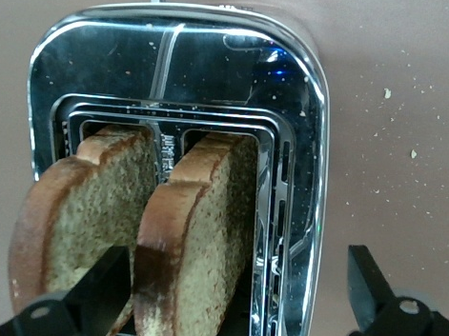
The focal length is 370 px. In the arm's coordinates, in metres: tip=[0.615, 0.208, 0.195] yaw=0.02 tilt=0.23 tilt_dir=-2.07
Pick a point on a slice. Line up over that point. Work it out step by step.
Slice: pixel (193, 252)
Spot straight below the gripper: (248, 222)
Offset right in the picture ≈ -0.018 m
Offset up in the picture ≈ 0.005 m (measured in the arm's xy plane; from this camera angle, the point appears below the landing spot)
Picture right, in the arm's axes = (cos(yaw), sin(yaw)) = (cos(0.02), sin(0.02)) = (1.000, 0.020)
Picture up, in the arm's axes = (-sin(yaw), cos(yaw)) = (-0.020, 1.000)
Move = offset right × picture right + offset up × picture up = -0.018 × (1.000, 0.020) + 0.005 × (-0.020, 1.000) = (-0.018, 0.005) m
Goal = tip + move = (0.615, 0.208) + (-0.018, 0.005) = (0.597, 0.213) m
Length of the move = √((-0.018)² + 0.005²) = 0.019 m
Lined up to begin with (within 0.02 m)? 0.019 < 0.02, so yes
